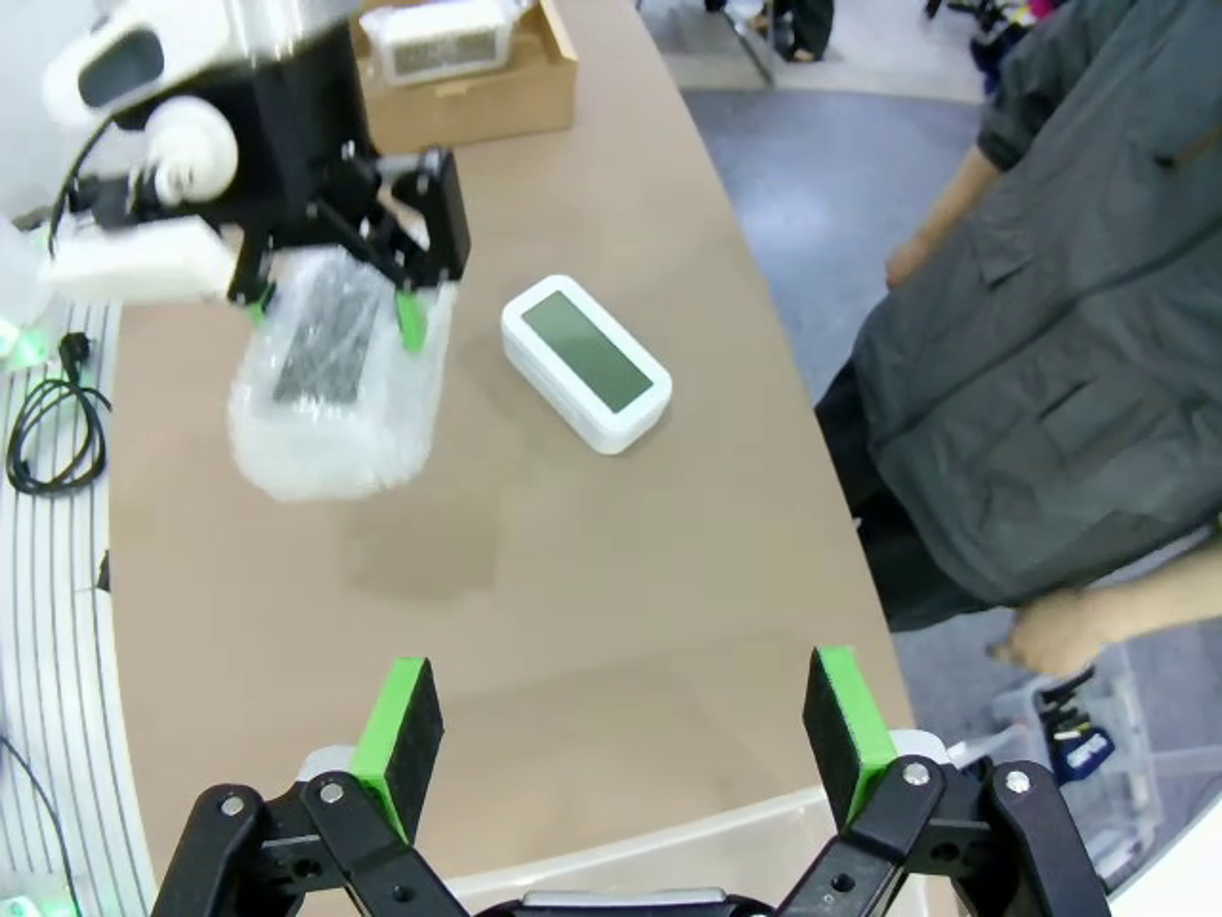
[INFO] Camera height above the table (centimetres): 49.3
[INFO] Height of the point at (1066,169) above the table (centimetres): 22.0
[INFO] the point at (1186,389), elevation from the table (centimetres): 22.1
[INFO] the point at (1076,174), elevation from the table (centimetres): 22.7
